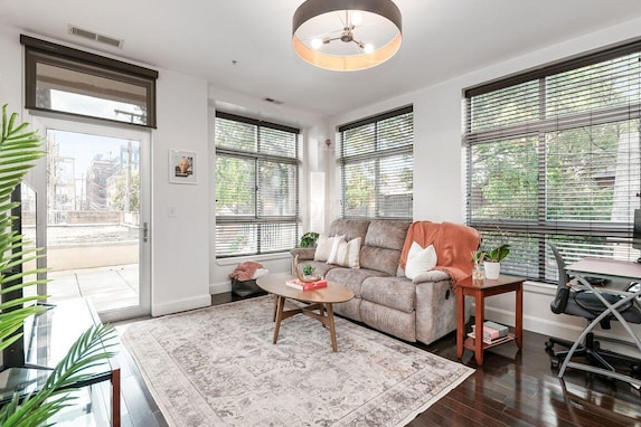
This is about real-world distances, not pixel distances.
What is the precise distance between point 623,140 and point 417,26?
6.67 ft

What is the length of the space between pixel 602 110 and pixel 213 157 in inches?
170

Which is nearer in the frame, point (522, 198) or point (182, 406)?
point (182, 406)

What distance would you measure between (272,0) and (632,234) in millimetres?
3475

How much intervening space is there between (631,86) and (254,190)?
4.45 meters

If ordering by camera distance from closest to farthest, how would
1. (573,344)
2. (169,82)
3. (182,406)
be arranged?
1. (182,406)
2. (573,344)
3. (169,82)

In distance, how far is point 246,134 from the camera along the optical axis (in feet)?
16.5

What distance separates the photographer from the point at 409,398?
6.99 feet

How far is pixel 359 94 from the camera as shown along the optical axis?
4509 millimetres

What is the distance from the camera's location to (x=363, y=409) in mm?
2022

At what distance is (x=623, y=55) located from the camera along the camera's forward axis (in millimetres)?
2763

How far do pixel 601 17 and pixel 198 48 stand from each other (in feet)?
11.7

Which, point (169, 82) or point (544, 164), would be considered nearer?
point (544, 164)

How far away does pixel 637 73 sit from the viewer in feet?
8.90

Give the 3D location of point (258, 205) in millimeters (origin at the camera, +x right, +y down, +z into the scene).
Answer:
(-953, -133, 5170)

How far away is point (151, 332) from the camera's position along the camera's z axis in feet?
10.6

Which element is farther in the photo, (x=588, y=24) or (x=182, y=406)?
(x=588, y=24)

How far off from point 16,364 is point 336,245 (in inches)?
128

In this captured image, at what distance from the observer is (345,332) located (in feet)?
10.5

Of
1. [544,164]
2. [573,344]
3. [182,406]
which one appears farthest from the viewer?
[544,164]

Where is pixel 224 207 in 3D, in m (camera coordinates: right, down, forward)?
(-1.39, -0.09, 4.82)

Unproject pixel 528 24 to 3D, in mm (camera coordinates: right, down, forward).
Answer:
(1760, -1603, 2723)

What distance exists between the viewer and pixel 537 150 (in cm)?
325
